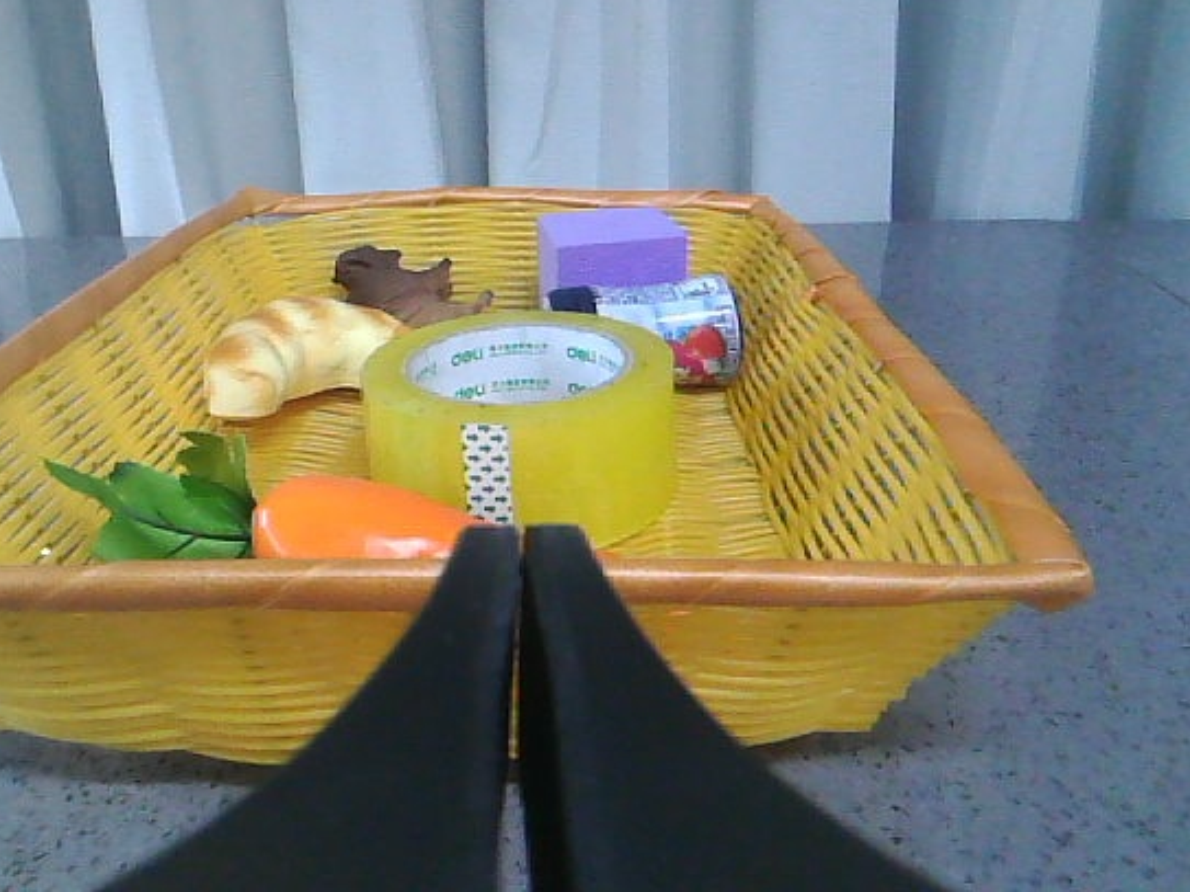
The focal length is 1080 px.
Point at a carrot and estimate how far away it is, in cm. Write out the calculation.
Location: (314, 518)
Edges: (253, 517), (470, 517)
Span in pixels = 470 - 253 = 217 px
Actual span ≈ 6.0 cm
Distance from the camera = focal length · actual span / span in pixels = 1080 · 6.0 / 217 = 29.9 cm
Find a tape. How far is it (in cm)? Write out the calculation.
Location: (509, 415)
Edges: (367, 428), (673, 428)
Span in pixels = 673 - 367 = 306 px
Actual span ≈ 10.2 cm
Distance from the camera = focal length · actual span / span in pixels = 1080 · 10.2 / 306 = 36.0 cm
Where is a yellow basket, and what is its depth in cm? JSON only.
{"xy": [855, 524], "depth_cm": 30.6}
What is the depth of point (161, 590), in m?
0.207
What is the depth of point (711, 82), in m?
0.726
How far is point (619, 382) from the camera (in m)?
0.353
